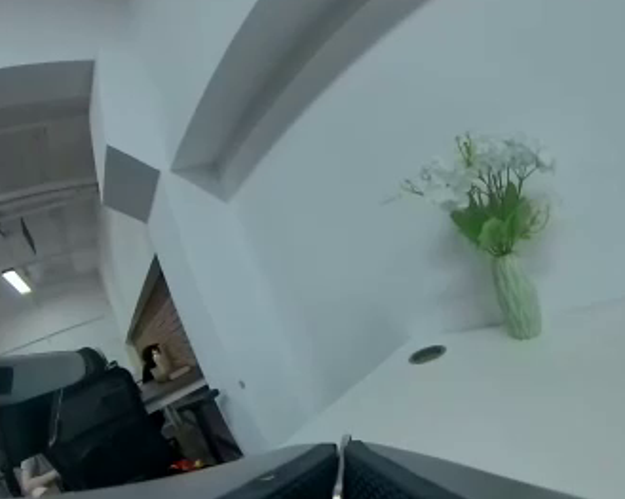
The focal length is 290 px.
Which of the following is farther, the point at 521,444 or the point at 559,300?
the point at 559,300

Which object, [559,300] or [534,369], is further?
[559,300]

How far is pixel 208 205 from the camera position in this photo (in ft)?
3.230

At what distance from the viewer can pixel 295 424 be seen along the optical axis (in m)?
0.868

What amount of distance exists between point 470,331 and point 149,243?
1.636 meters

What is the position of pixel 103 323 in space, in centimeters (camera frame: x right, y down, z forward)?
(-416.8, 129.2, 498.0)

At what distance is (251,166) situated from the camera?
87.6 cm

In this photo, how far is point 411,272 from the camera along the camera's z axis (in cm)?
55.1

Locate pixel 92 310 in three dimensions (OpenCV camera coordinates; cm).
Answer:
(-436.6, 101.5, 493.0)

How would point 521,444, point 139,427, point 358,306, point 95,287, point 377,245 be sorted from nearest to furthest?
point 521,444
point 377,245
point 358,306
point 139,427
point 95,287

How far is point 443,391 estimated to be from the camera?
314mm

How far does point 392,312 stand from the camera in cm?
60.1

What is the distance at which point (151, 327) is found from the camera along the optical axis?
2.884 m

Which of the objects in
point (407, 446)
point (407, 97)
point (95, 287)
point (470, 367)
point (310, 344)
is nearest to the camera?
point (407, 446)

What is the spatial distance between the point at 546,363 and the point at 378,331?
40.4 cm

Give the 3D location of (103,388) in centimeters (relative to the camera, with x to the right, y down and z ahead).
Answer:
(-97.4, 58.2, 107.5)

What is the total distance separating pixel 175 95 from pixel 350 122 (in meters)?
0.586

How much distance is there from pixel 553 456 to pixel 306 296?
701 mm

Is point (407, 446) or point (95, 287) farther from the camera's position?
point (95, 287)

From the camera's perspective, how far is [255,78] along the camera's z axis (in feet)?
2.363

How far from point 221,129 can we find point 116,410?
4.092 ft

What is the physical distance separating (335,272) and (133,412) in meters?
1.194

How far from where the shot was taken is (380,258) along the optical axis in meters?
0.599
